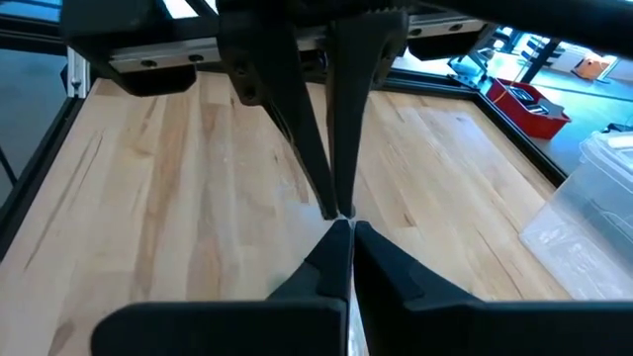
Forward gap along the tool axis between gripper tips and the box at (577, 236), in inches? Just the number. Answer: 8.9
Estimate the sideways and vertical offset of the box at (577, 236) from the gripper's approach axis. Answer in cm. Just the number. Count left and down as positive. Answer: (-28.5, 13.8)
